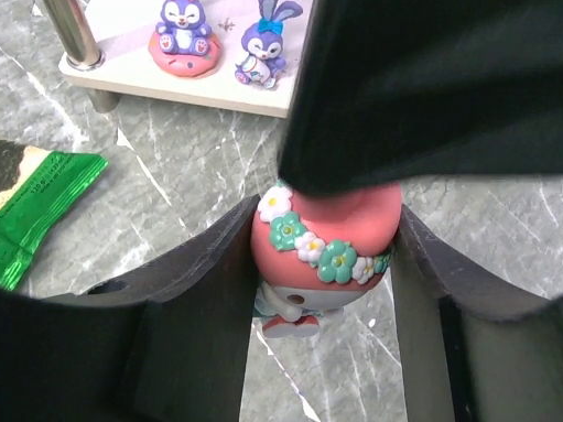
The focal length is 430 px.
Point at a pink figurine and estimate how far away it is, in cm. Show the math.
Position in the image: (321, 251)
Opposite edges: (255, 259), (388, 263)
Span in pixels = √((388 − 255)² + (263 − 259)²) = 133 px
True span ≈ 3.7 cm
Depth = focal length × true span ÷ span in pixels = 430 × 3.7 ÷ 133 = 12.0 cm
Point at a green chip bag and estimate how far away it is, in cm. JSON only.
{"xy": [40, 182], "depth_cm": 33.5}
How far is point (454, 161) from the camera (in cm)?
8.1
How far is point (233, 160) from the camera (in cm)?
43.5
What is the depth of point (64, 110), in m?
0.422
